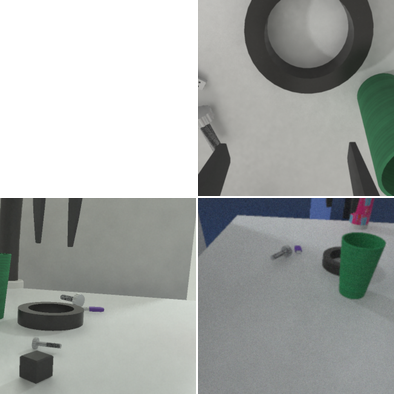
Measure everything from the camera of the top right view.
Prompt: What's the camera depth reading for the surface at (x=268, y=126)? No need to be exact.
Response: approximately 269 mm

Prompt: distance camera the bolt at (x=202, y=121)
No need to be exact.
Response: approximately 231 mm

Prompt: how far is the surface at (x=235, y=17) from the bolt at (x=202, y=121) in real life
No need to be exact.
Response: approximately 109 mm

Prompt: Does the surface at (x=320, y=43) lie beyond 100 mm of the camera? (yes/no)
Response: yes

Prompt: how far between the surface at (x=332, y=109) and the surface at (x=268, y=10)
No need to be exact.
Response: approximately 131 mm

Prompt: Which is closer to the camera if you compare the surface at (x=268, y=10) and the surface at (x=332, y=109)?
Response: the surface at (x=268, y=10)

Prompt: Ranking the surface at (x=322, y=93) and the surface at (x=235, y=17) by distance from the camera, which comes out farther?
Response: the surface at (x=322, y=93)

